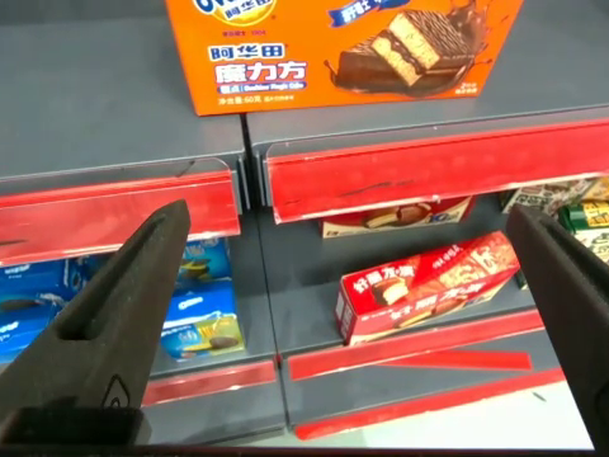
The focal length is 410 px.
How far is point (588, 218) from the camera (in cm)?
55.9
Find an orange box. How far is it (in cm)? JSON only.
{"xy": [277, 55], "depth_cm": 23.0}
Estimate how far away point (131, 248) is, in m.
0.097
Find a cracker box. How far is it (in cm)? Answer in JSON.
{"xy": [418, 287], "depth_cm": 53.5}
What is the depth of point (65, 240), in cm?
23.9
